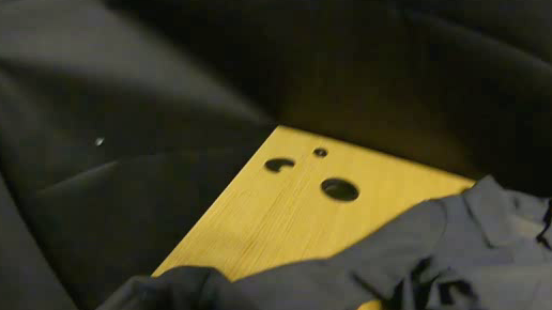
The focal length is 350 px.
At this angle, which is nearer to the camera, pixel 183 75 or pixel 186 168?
pixel 183 75

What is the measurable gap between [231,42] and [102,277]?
56.5 cm

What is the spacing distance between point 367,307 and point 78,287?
57.3 centimetres

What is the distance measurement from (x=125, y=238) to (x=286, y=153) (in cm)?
36.5

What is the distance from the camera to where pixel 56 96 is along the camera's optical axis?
44.8cm

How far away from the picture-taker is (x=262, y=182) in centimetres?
46.8

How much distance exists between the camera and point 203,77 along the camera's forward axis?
1.753 feet

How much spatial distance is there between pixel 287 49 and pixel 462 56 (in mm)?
238

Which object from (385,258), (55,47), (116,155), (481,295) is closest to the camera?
(481,295)

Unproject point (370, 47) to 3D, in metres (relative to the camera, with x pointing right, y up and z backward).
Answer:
(0.127, 0.159, -0.416)

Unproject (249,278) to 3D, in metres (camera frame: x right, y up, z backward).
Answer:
(-0.022, -0.132, -0.304)

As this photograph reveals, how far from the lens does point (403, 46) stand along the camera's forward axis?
1.297 ft

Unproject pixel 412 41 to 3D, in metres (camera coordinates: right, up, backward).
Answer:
(0.174, 0.163, -0.384)

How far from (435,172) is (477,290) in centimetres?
30.8

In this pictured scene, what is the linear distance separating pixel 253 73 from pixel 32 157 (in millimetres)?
389

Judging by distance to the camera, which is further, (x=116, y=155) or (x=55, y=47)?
(x=116, y=155)

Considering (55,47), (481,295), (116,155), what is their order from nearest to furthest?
(481,295) → (55,47) → (116,155)

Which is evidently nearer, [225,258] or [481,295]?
[481,295]

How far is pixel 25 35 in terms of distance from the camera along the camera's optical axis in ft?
1.264

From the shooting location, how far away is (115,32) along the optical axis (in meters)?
0.463

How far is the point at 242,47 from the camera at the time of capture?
48.2 cm

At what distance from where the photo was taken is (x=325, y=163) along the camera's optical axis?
0.525 meters

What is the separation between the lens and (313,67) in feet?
1.566
